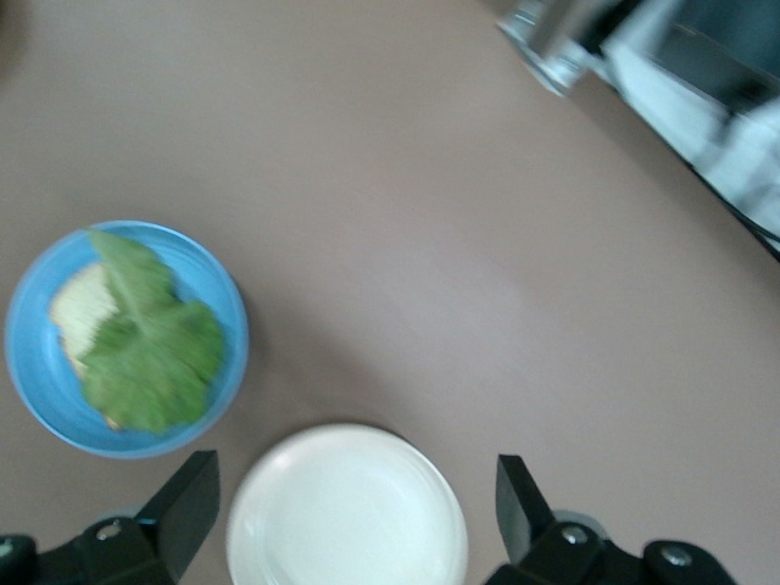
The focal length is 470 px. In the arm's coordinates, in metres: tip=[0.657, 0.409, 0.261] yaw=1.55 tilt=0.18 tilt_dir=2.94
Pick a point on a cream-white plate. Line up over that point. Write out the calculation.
Cream-white plate: at (347, 536)
Where the gripper would land: (369, 379)
Error right in the image ≈ -0.019 m
Error up in the image ≈ -0.137 m
Image right, in the arm's axes = (cos(yaw), sin(yaw)) = (cos(1.55), sin(1.55)) = (0.021, 1.000)
Image up, in the arm's axes = (-sin(yaw), cos(yaw)) = (-1.000, 0.021)
Move = error right × image right + error up × image up = -0.019 × (0.021, 1.000) + (-0.137) × (-1.000, 0.021) = (0.137, -0.022) m
New position = tip + move = (0.657, 0.409) + (0.137, -0.022) = (0.794, 0.387) m
Length of the move = √(0.137² + (-0.022)²) = 0.139 m
Lined up already (within 0.02 m)? 0.139 ≥ 0.02, so no
